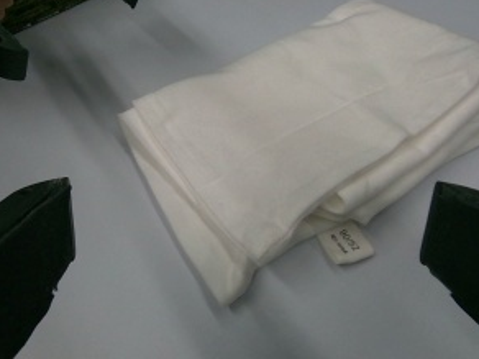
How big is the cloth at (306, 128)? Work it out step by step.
True span ≈ 20.2 cm
Opposite edges: (164, 212), (463, 37)
Apparent span = √((463 - 164)² + (212 - 37)²) = 346 px
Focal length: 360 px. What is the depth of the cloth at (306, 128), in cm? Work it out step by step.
Distance from the camera = focal length × true span / apparent span = 360 × 20.2 / 346 = 21.0 cm
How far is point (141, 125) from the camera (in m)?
0.224
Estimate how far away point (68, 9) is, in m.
0.353
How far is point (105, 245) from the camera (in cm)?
20.2
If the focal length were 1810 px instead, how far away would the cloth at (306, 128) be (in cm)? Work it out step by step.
Distance from the camera = focal length × true span / apparent span = 1810 × 20.2 / 346 = 105.7 cm
